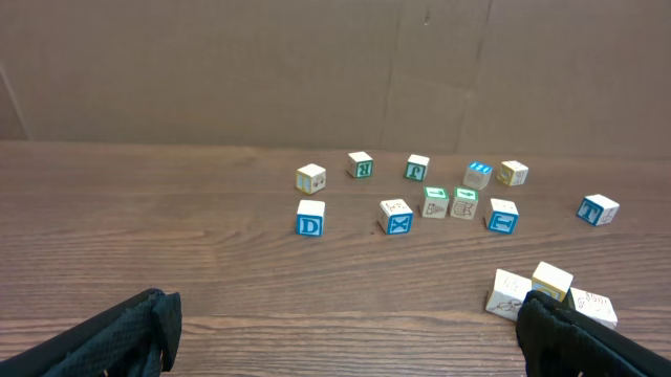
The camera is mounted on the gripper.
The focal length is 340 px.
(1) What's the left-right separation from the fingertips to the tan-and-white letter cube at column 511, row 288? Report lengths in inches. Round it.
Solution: 6 right
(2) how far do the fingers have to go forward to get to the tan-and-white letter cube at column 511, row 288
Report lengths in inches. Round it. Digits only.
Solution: 6
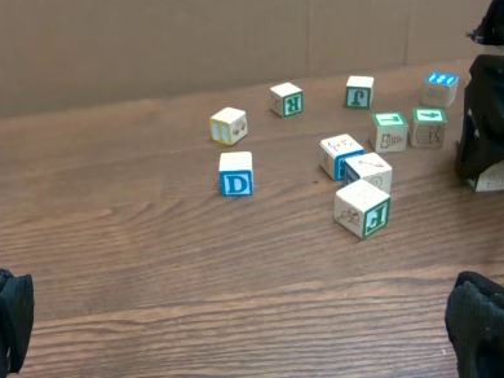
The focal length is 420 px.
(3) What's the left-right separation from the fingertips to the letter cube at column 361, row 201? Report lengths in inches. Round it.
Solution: 4 right
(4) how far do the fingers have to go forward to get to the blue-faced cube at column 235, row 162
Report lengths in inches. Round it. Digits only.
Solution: 11
